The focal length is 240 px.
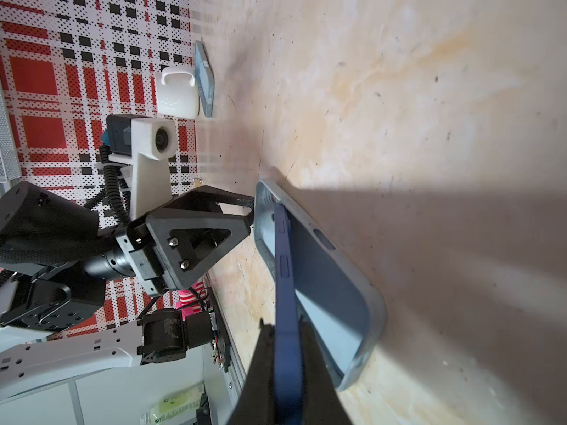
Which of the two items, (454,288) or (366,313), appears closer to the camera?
(454,288)

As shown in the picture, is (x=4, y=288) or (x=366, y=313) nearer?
(x=366, y=313)

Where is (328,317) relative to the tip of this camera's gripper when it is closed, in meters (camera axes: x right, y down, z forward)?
(0.026, 0.008, 0.044)

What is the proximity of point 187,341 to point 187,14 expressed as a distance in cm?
77.6

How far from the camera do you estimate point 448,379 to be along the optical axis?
91 millimetres

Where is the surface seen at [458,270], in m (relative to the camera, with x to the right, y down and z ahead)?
(0.061, 0.019, 0.083)

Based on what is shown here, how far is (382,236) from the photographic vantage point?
11.1 cm

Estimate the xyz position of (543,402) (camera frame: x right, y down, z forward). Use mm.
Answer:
(74, 50, 67)

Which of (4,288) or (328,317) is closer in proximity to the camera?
(328,317)

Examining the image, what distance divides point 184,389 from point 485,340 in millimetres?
1126

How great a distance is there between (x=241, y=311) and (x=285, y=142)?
269 millimetres

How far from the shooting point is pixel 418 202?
0.09m

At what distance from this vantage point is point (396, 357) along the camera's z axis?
4.41 inches

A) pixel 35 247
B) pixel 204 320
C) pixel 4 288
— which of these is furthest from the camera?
pixel 204 320

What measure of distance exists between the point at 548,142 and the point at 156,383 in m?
1.13

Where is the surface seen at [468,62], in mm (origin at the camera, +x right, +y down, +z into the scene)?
(60, -45, 74)

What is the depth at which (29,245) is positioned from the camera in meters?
0.19

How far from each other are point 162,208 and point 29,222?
10.0 cm

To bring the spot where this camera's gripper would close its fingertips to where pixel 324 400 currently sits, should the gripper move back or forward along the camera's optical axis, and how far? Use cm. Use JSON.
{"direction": "back", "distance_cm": 3.5}

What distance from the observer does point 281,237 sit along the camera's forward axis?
129mm

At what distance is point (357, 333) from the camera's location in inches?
4.73

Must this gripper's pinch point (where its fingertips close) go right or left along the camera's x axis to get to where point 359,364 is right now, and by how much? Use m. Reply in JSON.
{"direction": "right", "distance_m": 0.039}

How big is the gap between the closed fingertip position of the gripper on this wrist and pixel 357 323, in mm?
44

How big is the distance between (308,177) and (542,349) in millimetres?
126

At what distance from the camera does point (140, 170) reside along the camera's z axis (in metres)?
0.20

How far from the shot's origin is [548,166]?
6.0 cm

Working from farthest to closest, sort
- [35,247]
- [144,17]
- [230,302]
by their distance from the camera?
[144,17]
[230,302]
[35,247]
